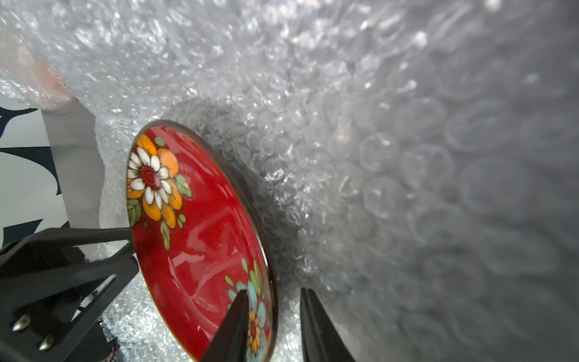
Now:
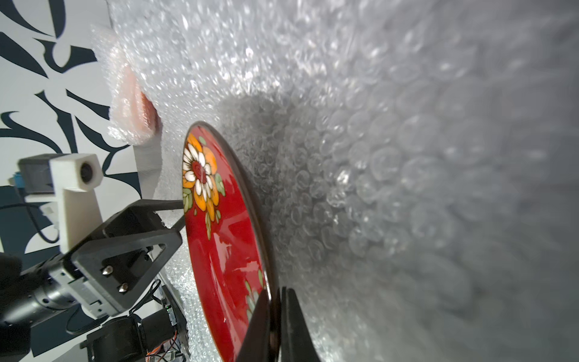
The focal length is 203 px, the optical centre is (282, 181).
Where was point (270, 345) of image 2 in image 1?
moved
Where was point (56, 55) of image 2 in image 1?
out of view
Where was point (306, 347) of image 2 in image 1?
on the gripper
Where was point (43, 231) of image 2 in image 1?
out of view
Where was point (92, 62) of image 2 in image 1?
out of view
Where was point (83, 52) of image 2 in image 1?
out of view
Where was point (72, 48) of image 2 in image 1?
out of view
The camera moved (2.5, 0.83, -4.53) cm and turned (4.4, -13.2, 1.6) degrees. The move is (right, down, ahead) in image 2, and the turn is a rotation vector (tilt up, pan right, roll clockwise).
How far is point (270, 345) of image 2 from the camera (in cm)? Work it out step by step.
In image 1: it moved, so can't triangulate
Depth by eye ≈ 7.3 cm
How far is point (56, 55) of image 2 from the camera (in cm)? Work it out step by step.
In image 1: out of view, so can't triangulate
Depth by eye ≈ 55.7 cm
